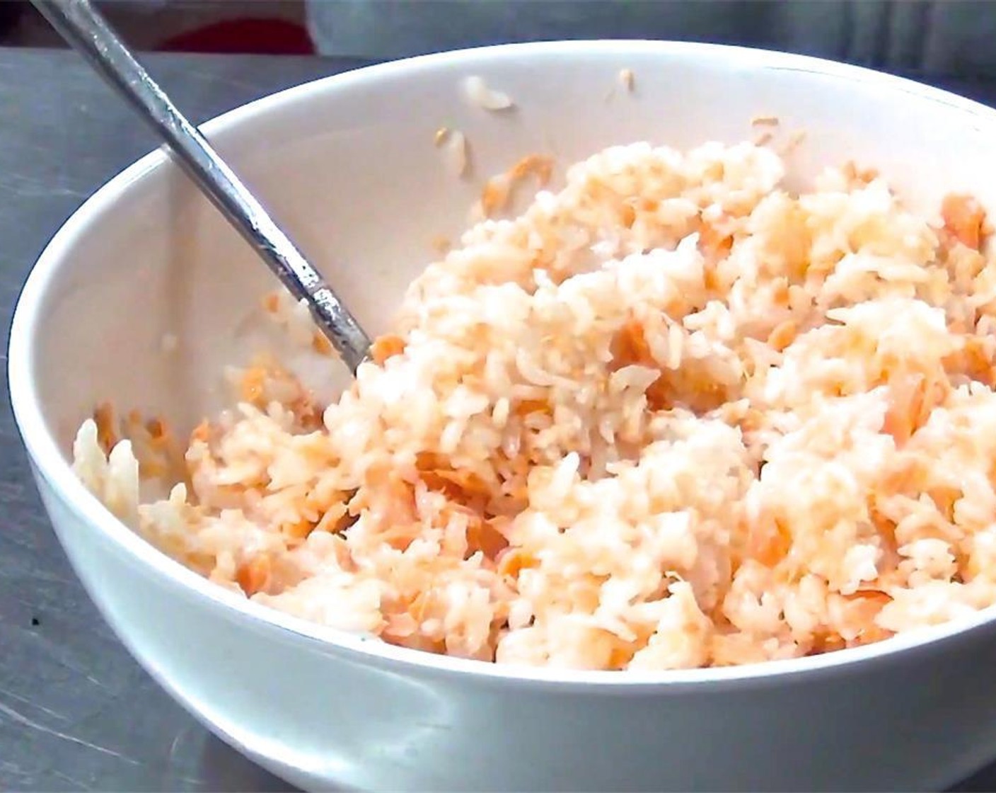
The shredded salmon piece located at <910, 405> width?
The estimated width of the shredded salmon piece located at <910, 405> is 1.0 cm.
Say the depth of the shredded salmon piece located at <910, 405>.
The camera sees the shredded salmon piece located at <910, 405> at a depth of 42.1 cm.
